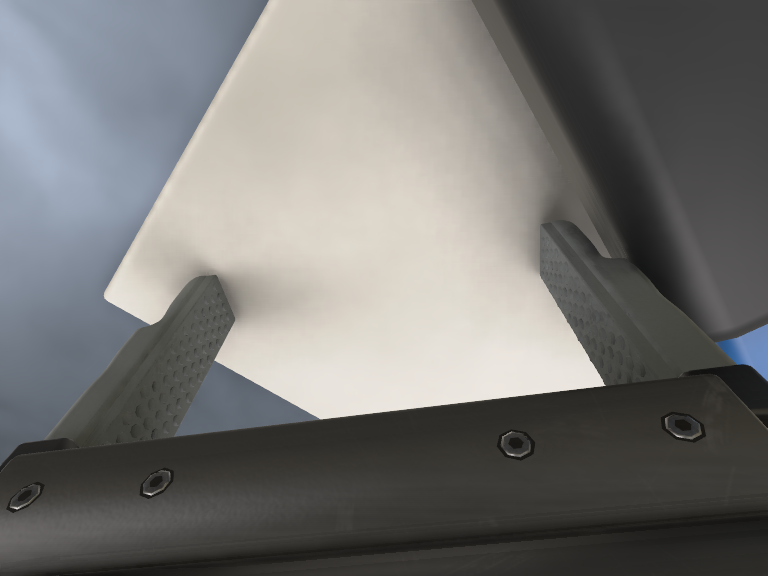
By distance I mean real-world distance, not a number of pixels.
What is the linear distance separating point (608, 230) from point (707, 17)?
5.0 centimetres

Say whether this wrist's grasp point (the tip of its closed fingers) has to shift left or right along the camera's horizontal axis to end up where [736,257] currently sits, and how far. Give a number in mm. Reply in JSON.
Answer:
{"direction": "right", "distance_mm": 81}

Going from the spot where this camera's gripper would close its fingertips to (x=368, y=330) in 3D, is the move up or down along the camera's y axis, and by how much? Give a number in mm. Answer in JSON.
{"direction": "down", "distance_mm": 21}

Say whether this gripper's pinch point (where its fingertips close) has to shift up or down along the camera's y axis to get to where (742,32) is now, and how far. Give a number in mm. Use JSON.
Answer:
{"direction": "up", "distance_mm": 40}

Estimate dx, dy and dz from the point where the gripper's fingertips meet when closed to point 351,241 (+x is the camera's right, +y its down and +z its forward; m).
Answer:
(-0.009, -0.011, -0.006)

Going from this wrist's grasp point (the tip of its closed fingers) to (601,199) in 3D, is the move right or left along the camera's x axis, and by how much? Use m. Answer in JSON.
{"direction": "right", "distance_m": 0.053}

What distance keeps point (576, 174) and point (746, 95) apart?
35 millimetres

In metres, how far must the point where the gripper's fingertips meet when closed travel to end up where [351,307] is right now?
0.017

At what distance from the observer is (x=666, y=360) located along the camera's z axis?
0.269 feet

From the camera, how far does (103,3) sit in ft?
0.389

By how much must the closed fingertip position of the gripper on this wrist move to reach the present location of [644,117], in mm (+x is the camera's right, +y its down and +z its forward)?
(52, -28, -69)

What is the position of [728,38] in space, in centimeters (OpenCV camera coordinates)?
(6.1, -4.4, 7.7)

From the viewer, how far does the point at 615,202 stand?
0.098 m

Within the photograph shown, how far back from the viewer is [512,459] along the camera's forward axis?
0.182 ft

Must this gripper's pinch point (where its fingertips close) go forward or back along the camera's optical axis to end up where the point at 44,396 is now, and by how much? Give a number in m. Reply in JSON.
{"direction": "forward", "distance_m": 0.041}

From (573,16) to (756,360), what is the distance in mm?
108

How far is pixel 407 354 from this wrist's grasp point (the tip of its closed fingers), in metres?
0.038

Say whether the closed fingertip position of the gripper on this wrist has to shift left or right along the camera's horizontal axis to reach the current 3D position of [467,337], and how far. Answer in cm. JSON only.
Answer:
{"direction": "right", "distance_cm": 3.4}

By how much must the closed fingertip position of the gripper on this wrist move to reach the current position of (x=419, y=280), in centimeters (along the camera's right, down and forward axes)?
(1.5, 0.2, 0.1)

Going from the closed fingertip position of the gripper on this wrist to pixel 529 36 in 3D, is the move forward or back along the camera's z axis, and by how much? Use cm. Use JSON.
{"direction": "back", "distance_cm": 7.0}
